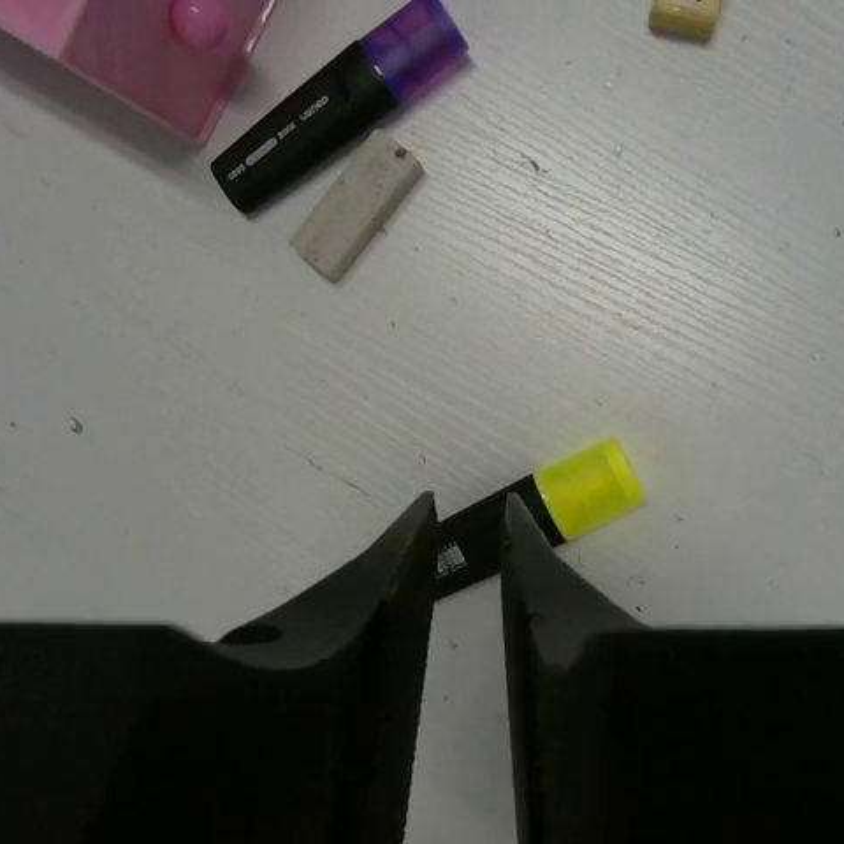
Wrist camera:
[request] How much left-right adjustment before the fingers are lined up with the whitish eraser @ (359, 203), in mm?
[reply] 45 millimetres left
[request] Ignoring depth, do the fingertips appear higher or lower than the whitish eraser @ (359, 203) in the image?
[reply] lower
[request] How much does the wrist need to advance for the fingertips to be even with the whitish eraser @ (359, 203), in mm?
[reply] approximately 140 millimetres
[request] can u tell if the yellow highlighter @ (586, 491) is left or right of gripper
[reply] right
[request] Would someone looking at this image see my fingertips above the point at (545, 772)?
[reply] yes
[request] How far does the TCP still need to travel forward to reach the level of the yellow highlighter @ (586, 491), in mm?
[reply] approximately 55 millimetres
